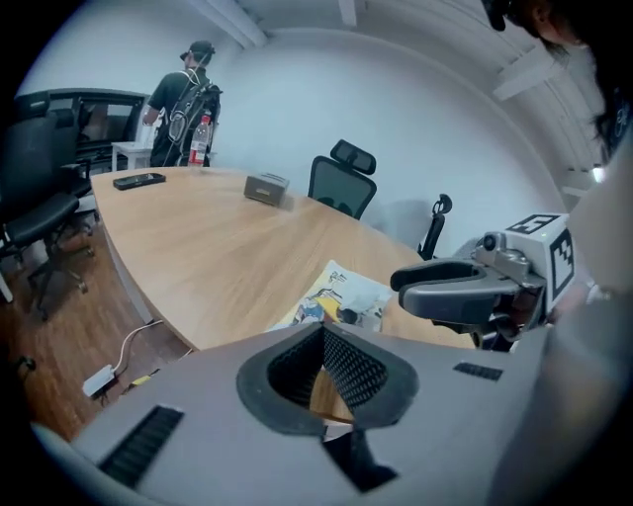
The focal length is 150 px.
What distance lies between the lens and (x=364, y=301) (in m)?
0.159

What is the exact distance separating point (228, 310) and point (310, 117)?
1816mm

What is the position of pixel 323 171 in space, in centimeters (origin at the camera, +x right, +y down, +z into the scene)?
(3.1, -55.8, 97.5)

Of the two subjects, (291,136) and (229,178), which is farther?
(291,136)

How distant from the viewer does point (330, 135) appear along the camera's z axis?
1.281m

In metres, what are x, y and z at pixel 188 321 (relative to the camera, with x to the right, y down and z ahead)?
(-0.119, 0.064, 0.102)

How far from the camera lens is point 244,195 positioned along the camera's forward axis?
16.45 inches

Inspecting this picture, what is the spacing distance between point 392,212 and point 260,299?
1.603 metres

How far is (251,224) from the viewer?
29.6 cm

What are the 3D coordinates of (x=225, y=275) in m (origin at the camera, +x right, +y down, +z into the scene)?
(-0.116, 0.030, 0.165)

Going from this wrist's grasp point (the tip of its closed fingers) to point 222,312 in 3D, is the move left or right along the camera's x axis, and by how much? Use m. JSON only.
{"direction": "left", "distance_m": 0.104}

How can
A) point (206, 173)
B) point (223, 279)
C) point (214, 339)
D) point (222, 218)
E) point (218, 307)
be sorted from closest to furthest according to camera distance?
1. point (214, 339)
2. point (218, 307)
3. point (223, 279)
4. point (222, 218)
5. point (206, 173)

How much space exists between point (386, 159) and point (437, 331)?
1.542 m

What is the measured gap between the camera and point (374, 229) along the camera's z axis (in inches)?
30.24

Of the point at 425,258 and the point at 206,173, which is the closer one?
the point at 206,173

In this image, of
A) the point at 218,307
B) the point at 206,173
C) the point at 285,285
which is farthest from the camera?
the point at 206,173

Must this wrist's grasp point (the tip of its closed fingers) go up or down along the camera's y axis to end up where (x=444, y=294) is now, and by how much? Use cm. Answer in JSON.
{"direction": "up", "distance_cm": 2.2}

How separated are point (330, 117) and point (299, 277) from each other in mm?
1703

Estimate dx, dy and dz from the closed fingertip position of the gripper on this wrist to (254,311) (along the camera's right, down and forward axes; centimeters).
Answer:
(-7.6, 1.1, 3.4)

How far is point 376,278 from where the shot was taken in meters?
0.314

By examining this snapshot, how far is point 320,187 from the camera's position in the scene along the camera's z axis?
100.7 centimetres

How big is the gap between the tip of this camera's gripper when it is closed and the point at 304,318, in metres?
0.038

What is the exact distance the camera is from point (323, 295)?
0.558ft

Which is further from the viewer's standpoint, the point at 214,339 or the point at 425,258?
the point at 425,258

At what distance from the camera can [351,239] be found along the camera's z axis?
46.9 cm

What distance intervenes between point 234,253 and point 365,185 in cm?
111.8

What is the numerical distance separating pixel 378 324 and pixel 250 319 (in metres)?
0.145
